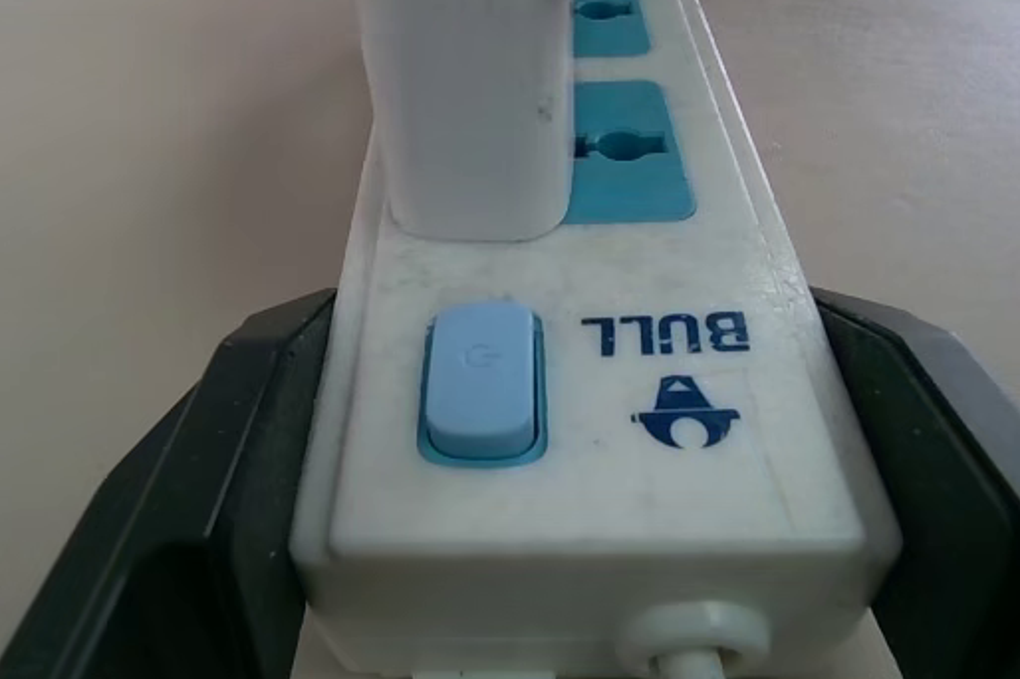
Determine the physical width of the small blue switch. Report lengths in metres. 0.011 m.
